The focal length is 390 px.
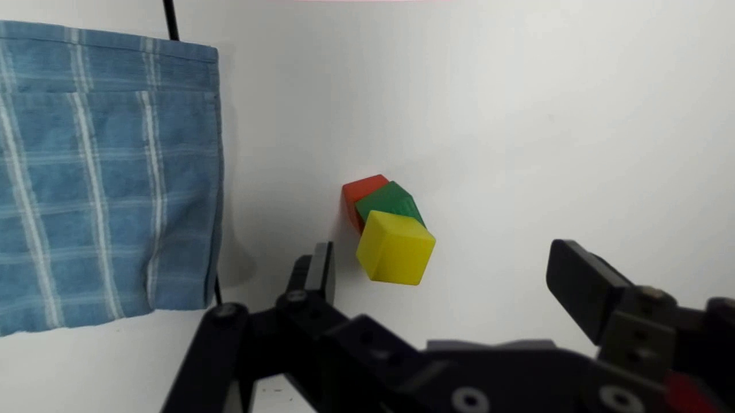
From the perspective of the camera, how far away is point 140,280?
0.413 meters

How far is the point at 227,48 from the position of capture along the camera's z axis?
1.237ft

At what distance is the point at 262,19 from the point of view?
14.79 inches

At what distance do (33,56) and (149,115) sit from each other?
0.319ft

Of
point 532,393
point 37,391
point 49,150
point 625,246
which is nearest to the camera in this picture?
point 532,393

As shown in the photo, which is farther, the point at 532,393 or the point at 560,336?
the point at 560,336

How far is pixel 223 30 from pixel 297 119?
0.107 meters

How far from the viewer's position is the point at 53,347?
437 millimetres

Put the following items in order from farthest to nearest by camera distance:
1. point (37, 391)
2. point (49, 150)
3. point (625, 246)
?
point (625, 246) → point (37, 391) → point (49, 150)

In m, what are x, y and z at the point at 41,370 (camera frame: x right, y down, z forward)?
(-0.360, 0.186, 0.443)

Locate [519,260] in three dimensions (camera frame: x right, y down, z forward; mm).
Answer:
(237, 81, 588)

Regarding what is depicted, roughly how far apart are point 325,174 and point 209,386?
378 mm

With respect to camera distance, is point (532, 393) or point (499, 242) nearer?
point (532, 393)

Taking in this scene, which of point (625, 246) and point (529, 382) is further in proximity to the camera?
point (625, 246)

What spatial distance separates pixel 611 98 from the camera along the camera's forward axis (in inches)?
20.52

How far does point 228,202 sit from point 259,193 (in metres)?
0.034

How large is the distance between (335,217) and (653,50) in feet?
1.525

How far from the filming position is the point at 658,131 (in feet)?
1.853

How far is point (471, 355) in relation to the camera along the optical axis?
0.084 metres

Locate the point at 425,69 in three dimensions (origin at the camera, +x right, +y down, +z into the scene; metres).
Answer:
(0.071, -0.152, 0.437)

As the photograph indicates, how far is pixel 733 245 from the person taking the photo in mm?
725

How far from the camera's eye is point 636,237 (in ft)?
2.102

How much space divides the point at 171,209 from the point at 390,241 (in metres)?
0.232
